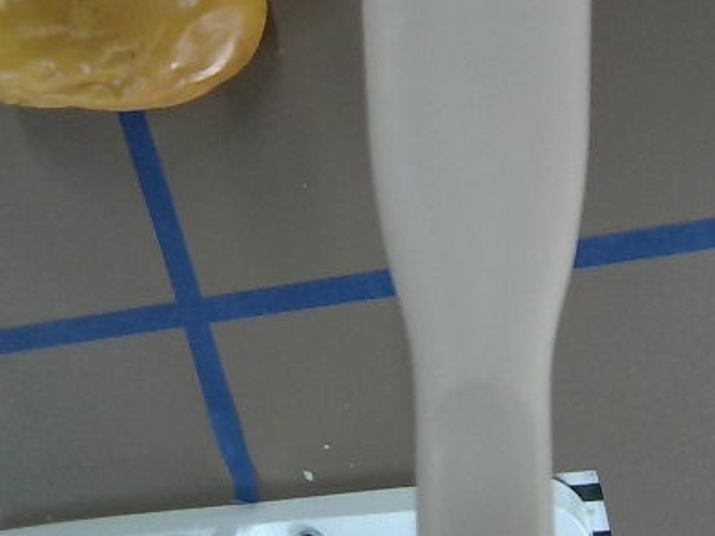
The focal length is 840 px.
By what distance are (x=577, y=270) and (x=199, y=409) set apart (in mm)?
149

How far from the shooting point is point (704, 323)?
0.27 meters

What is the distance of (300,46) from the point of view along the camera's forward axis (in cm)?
26.7

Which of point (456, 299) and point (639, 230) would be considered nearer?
point (456, 299)

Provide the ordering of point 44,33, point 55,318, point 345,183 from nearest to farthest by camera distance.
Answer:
point 44,33, point 345,183, point 55,318

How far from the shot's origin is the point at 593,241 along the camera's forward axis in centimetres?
26.7

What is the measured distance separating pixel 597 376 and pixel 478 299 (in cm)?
17.9

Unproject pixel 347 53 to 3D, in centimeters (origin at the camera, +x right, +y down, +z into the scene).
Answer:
(-0.3, -6.8, 26.4)

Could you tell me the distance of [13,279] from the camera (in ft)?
1.06

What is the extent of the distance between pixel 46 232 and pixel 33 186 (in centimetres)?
1.7

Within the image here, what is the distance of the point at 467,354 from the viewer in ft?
0.40

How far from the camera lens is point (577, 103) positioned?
119mm

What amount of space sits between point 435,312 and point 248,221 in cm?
17.8

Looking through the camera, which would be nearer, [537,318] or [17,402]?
[537,318]

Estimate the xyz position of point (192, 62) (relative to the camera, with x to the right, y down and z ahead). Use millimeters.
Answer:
(-46, -57, 236)

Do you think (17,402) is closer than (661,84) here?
No

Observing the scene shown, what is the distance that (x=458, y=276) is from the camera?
0.12 meters

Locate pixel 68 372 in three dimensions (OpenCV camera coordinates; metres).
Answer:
(-0.109, 0.039, 0.331)

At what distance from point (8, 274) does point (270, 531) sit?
136 mm

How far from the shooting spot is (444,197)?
117 millimetres

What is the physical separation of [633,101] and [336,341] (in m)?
0.13

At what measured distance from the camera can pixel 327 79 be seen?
268 mm

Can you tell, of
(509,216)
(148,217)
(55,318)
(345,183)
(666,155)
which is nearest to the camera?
(509,216)
